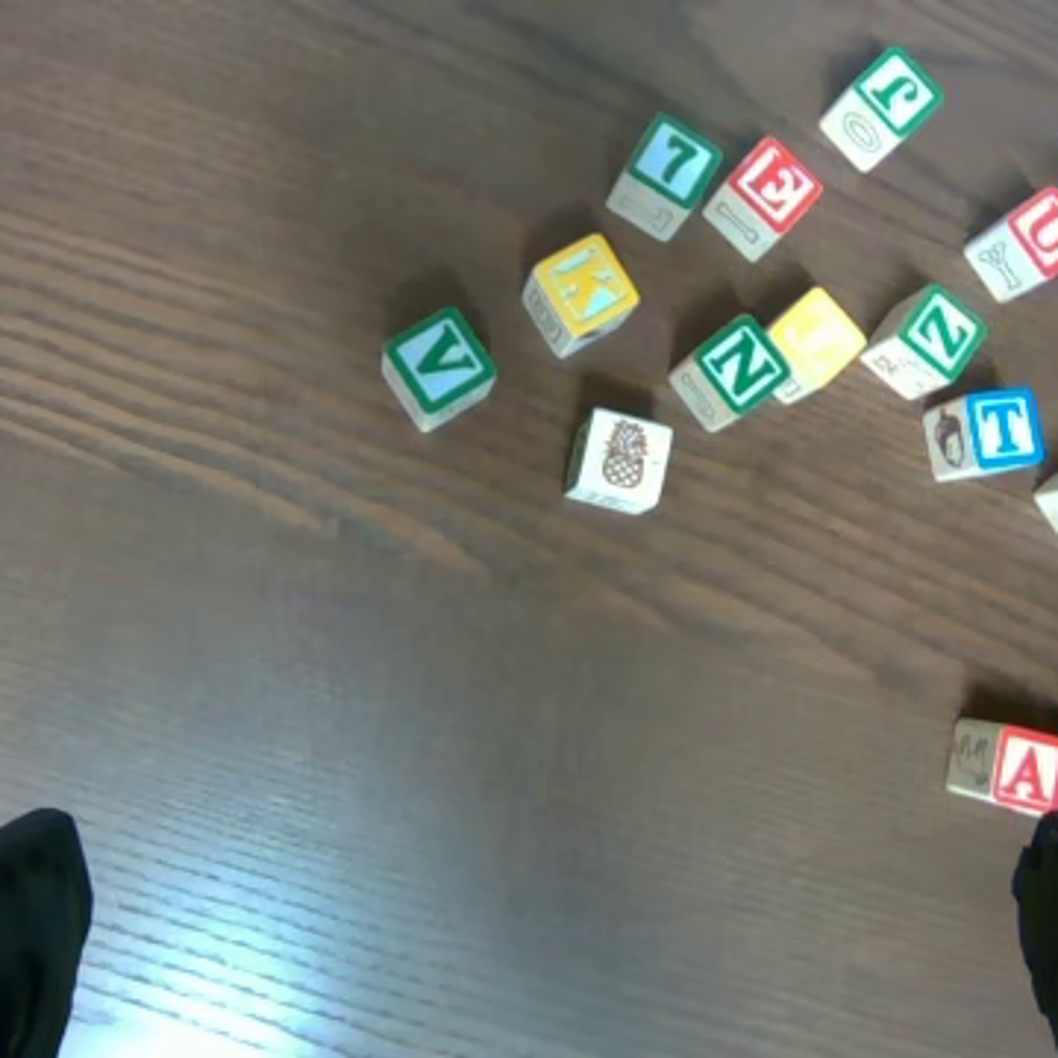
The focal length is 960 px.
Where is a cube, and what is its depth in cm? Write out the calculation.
Position in the image: (436, 362)
Edge pixels: (394, 396), (481, 341)
Size in the image = √((481 - 394)² + (396 - 341)²) = 103 px
Actual size ≈ 3.7 cm
Distance from the camera = focal length · actual size / size in the image = 960 · 3.7 / 103 = 34.5 cm
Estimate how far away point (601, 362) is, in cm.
37.8
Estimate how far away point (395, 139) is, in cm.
37.3
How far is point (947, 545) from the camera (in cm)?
39.6
